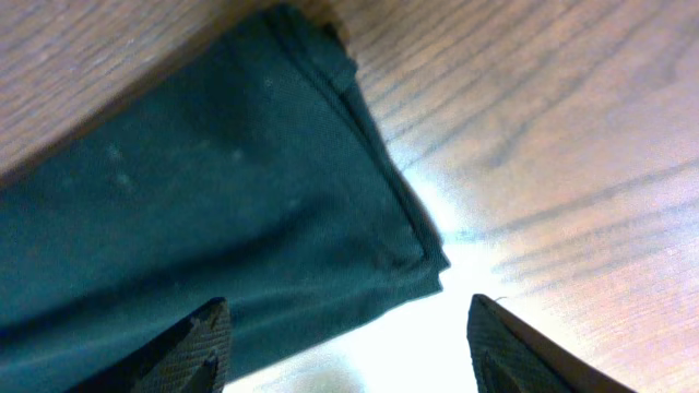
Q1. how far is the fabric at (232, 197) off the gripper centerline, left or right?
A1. 0.050 meters left

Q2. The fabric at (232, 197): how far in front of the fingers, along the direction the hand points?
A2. 0.067 meters

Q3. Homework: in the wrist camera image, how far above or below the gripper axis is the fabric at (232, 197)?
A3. 0.007 meters up

